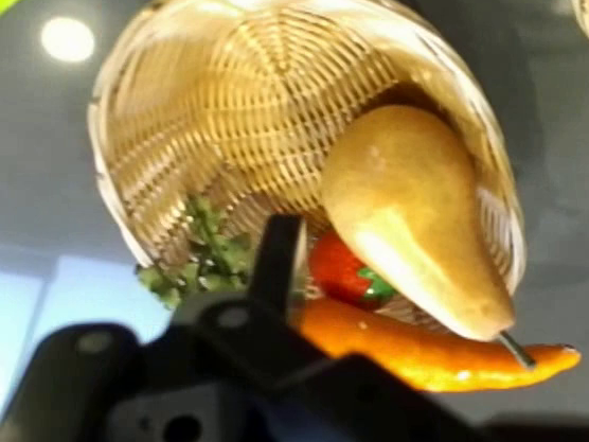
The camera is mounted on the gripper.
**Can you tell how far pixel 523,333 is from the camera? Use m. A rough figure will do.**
Roughly 0.48m from the viewpoint.

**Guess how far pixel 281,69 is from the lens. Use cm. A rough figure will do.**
About 33cm from the camera.

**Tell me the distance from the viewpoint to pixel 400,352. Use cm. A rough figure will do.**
About 36cm from the camera.

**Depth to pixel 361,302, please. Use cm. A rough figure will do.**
The depth is 37cm.

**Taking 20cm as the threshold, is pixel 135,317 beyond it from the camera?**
yes

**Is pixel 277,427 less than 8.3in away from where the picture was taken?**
yes

